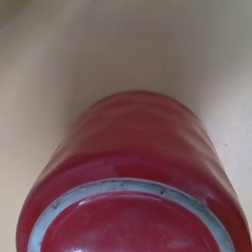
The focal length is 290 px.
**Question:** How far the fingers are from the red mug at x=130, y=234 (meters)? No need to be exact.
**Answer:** roughly 0.01 meters

